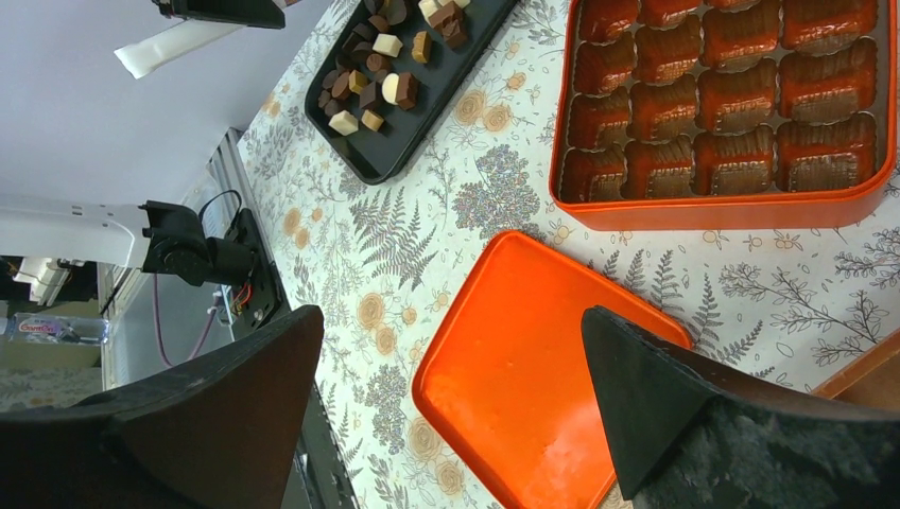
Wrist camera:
left/right distance from the fingertips to the orange compartment box located at 745,73
Answer in inches. Round it.
7 in to the right.

What is the depth gap between the gripper fingertips and the orange compartment box located at 745,73, along the approach direction only (inches)? Round it.
7 in.

Tool tip moves 33 in along its heading. Still short of the black tray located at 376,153 afterwards?
Nope.

Depth reading at the orange lid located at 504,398 (inches)? Round it.
15 in.

is the black tray more right than the gripper fingers
Nope.

Which direction, left or right, aligns the end effector with the orange lid?
Right.

